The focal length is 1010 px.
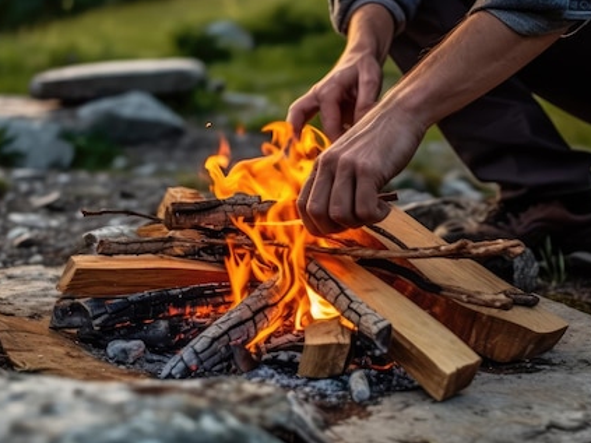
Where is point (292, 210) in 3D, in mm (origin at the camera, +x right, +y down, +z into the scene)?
(-8, -31, 2817)

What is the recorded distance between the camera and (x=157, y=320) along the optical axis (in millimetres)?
2730

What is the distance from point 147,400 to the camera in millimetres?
1674

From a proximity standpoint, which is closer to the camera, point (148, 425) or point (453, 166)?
point (148, 425)

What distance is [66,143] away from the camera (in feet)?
21.8

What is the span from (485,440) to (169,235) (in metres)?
1.14

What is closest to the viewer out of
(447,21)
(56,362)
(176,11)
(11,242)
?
(56,362)

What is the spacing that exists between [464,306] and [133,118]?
16.5ft

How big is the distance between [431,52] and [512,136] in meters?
1.19

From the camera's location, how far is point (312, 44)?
1159cm

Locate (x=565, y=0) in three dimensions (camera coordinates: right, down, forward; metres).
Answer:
(0.66, -0.54, 2.45)

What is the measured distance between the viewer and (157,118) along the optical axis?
7.40 m

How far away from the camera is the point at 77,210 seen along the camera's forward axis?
202 inches

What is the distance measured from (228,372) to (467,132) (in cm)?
166

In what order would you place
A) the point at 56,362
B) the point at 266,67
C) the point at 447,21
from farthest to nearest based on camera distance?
the point at 266,67
the point at 447,21
the point at 56,362

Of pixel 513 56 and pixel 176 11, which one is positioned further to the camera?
pixel 176 11

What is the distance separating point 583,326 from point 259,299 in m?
1.02

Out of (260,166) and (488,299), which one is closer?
(488,299)

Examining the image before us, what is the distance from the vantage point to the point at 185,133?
7.57m

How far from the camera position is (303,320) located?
106 inches

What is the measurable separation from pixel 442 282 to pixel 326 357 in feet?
1.55

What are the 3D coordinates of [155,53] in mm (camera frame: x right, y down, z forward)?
(-1518, -1822, 10921)

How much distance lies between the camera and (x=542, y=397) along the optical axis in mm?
2372
